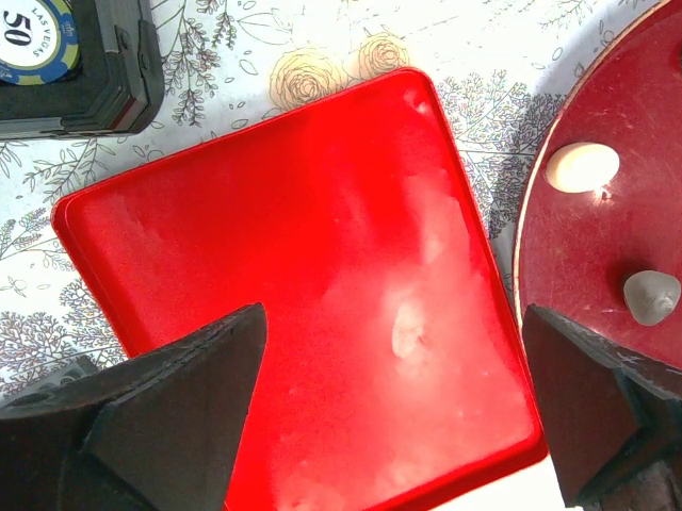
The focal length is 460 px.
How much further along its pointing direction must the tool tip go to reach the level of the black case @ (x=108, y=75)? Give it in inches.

3.3 inches

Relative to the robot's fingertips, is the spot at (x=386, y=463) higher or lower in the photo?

lower

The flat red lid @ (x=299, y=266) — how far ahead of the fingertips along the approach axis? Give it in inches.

3.0 inches

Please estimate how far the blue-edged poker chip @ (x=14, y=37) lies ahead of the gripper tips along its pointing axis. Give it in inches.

3.6 inches

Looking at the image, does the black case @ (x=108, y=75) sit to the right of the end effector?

no

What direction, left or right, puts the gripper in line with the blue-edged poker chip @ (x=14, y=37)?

left

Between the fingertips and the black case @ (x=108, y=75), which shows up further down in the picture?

the fingertips

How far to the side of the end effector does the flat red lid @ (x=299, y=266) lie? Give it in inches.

2.1 inches left

